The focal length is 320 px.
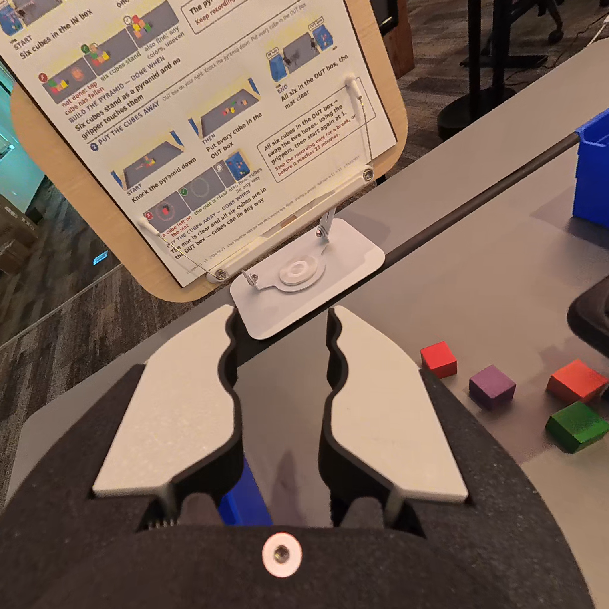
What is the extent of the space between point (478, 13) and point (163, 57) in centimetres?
191.3

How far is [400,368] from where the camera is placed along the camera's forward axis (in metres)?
0.095

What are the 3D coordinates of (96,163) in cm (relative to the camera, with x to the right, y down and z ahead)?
(-19.1, -12.8, 29.7)

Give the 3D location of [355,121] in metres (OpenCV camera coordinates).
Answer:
(0.052, -0.188, 0.357)

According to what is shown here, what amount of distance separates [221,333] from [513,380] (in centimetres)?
30.4

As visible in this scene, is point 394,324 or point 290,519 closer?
point 290,519

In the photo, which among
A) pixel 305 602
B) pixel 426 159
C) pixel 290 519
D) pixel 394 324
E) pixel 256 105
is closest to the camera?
pixel 305 602

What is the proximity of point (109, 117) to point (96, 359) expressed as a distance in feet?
6.503

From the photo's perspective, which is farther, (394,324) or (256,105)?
(394,324)

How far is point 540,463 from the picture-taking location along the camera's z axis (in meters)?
0.257

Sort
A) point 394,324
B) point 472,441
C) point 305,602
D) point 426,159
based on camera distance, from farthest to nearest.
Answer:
point 426,159 → point 394,324 → point 472,441 → point 305,602

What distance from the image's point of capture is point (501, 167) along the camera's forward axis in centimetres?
50.7

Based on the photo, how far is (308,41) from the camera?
1.072ft

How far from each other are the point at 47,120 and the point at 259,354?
320 mm

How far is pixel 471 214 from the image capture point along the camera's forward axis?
1.528 feet

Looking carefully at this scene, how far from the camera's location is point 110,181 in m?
0.304

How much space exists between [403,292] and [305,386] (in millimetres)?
173

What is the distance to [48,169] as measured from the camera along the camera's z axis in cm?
29.0

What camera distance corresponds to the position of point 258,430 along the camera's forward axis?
1.187 feet

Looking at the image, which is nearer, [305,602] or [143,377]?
[305,602]

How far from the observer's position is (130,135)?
29.9 centimetres

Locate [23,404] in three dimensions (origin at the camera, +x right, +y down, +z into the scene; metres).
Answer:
(-1.748, 0.632, 1.860)
